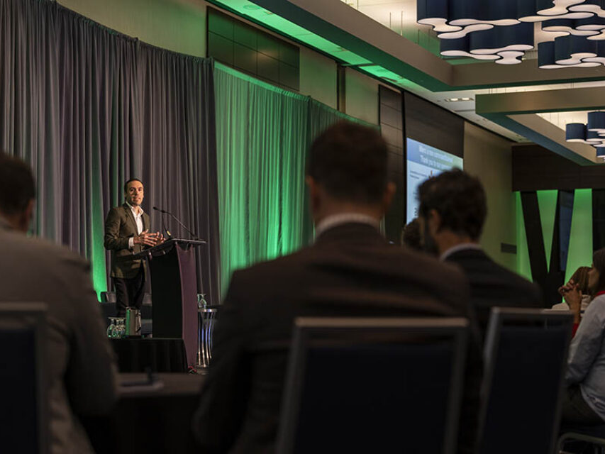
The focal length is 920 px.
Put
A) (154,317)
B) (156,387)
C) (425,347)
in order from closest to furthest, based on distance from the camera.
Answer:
(425,347)
(156,387)
(154,317)

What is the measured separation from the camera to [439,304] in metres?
1.64

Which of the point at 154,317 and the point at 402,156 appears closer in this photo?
the point at 154,317

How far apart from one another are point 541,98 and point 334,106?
3015 mm

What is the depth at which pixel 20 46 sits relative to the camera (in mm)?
7691

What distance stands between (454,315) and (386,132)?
1316 cm

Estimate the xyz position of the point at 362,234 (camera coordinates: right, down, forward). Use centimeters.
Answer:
(11, 1, 163)

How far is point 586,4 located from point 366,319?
625 cm

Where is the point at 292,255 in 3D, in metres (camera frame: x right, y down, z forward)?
(-0.02, 0.05, 1.57)

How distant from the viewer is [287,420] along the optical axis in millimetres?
1499

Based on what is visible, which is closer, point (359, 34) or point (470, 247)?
point (470, 247)

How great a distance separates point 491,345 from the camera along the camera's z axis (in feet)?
6.64

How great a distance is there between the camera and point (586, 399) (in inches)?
133

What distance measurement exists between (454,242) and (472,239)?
0.05 metres

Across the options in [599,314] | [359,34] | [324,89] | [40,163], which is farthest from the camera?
[324,89]

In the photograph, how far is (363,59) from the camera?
13.1 meters

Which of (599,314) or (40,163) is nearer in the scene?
(599,314)

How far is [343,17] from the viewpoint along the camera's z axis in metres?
9.65

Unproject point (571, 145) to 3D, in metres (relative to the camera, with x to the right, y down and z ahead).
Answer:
(5.26, -1.59, 18.01)

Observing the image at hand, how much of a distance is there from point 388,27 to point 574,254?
11.2 meters

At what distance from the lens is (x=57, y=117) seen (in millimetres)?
8130

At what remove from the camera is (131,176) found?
9.09m

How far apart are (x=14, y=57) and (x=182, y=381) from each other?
235 inches
